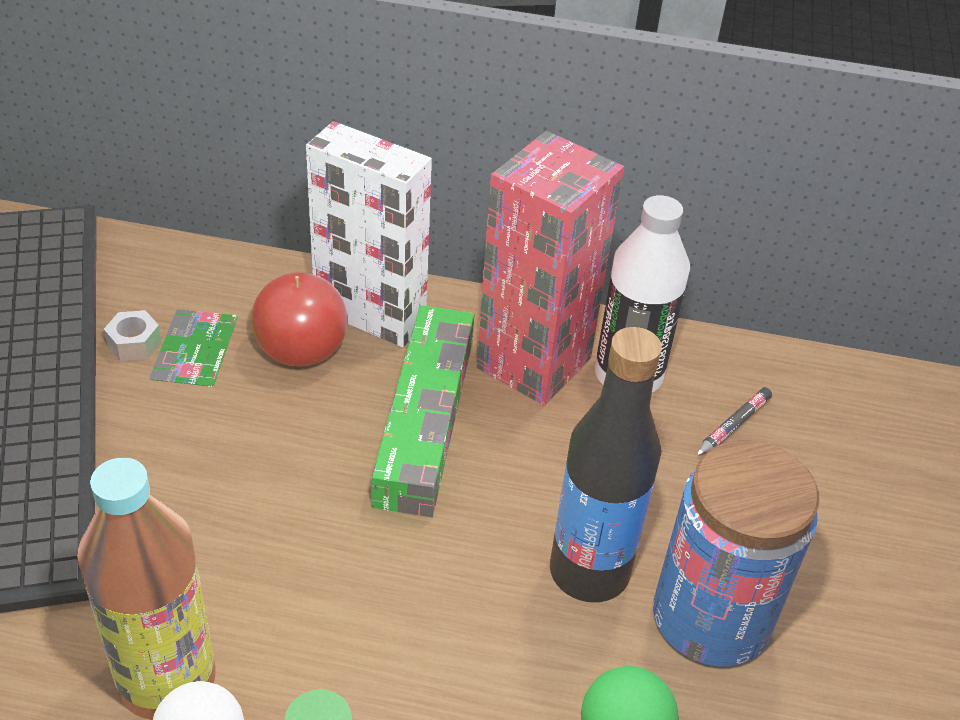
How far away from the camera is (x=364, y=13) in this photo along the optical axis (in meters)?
1.269

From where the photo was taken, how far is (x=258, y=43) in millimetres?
1320

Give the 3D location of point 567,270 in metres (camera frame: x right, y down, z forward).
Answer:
(0.065, -0.067, 0.910)

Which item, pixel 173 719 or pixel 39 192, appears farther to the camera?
pixel 39 192

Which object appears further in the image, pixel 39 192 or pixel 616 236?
pixel 39 192

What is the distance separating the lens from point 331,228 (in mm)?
996

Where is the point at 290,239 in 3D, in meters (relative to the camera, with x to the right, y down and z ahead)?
(-0.234, -0.149, 1.509)

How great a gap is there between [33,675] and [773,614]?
0.493 metres

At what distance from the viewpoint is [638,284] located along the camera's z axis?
93.7 centimetres

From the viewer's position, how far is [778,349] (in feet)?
3.520

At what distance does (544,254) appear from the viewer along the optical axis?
35.65 inches

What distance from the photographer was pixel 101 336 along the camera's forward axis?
3.400 feet

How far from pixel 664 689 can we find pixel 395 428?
289mm

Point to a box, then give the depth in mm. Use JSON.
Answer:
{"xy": [545, 264], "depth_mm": 911}

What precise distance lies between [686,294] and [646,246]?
0.533 m

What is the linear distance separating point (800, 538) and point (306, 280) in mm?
450

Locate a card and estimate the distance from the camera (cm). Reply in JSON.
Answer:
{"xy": [194, 348], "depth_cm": 103.2}

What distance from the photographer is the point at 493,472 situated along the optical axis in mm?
956

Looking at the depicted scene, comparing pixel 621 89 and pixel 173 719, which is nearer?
pixel 173 719
